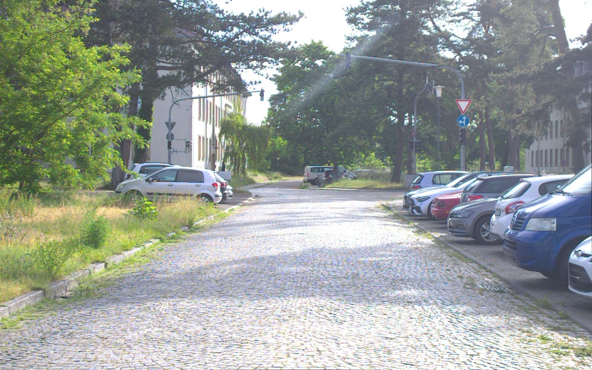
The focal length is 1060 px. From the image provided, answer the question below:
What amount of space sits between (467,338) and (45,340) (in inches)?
155

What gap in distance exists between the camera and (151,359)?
8.49 metres

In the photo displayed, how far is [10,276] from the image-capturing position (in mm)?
13066

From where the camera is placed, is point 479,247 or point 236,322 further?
point 479,247

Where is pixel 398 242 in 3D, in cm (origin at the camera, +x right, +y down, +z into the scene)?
(219, 126, 2208)

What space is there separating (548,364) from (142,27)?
4735cm

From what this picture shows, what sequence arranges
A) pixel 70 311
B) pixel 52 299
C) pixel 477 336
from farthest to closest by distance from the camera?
pixel 52 299 > pixel 70 311 > pixel 477 336

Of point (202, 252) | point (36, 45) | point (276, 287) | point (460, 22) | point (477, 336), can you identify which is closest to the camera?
point (477, 336)

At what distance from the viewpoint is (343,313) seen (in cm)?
1116

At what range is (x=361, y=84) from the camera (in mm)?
78689

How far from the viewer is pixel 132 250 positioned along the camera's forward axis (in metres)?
18.6

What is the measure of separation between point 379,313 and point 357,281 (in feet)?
10.8

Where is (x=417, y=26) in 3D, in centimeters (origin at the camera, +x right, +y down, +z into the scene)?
(892, -1113, 7669)

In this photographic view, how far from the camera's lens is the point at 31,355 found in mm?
8667

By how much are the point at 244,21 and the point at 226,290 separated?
46805 millimetres

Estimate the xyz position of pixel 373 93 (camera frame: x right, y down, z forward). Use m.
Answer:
(5.97, -6.49, 78.85)

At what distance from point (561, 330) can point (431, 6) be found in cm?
7064

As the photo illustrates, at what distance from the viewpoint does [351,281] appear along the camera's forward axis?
14357 mm

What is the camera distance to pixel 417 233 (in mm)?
25904

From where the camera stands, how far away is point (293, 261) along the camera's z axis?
1690 cm

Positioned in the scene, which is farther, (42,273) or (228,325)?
(42,273)

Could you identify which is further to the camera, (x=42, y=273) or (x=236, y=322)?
(x=42, y=273)

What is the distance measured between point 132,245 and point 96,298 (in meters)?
5.72
